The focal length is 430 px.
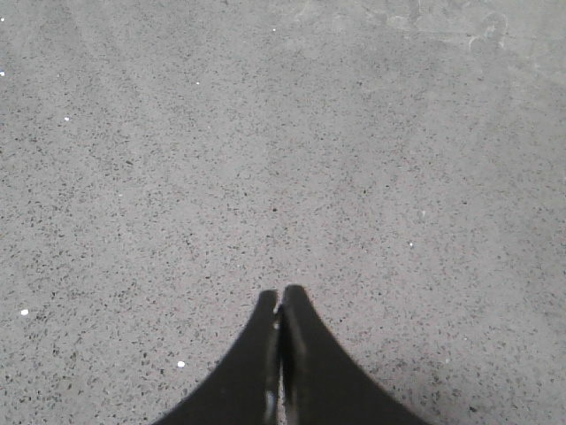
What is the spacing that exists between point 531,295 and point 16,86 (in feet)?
1.52

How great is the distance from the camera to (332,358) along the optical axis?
0.08 metres

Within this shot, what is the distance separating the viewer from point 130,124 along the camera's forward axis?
0.38 m

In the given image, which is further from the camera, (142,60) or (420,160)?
(142,60)

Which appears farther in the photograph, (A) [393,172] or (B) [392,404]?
(A) [393,172]

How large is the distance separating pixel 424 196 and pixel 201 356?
0.21 metres

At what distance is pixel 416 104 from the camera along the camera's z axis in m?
0.41

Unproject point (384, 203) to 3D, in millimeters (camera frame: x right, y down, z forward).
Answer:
(81, 1, 339)

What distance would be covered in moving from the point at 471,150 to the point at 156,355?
0.30 meters

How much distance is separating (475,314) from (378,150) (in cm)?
15.3

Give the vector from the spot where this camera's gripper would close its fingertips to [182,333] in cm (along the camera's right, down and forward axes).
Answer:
(-6.3, 4.9, 15.4)

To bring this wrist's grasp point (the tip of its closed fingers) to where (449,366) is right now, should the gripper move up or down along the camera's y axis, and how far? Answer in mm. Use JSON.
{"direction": "down", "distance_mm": 67}

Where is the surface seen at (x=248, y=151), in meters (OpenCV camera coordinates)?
(-0.027, -0.043, 0.368)

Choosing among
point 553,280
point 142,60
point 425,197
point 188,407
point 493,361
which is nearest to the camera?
point 188,407

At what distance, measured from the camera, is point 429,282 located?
0.980 feet

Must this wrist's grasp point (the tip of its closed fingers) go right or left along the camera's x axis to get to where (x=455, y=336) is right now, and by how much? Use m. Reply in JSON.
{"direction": "right", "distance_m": 0.107}

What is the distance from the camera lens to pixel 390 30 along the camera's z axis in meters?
0.49

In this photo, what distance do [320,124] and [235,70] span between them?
0.367 feet

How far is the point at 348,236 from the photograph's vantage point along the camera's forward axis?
1.044 feet

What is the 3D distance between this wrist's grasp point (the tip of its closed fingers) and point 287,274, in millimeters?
182

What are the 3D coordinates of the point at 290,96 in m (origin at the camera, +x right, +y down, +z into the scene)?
(0.010, -0.101, 0.415)

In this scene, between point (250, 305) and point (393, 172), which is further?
point (393, 172)

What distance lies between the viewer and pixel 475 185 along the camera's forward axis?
35.4cm

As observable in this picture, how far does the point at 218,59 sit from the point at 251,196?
0.599 ft

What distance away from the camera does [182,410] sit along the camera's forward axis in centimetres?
6.4

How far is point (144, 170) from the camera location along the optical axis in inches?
13.82

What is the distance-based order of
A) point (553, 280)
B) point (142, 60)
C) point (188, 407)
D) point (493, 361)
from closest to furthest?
point (188, 407) < point (493, 361) < point (553, 280) < point (142, 60)
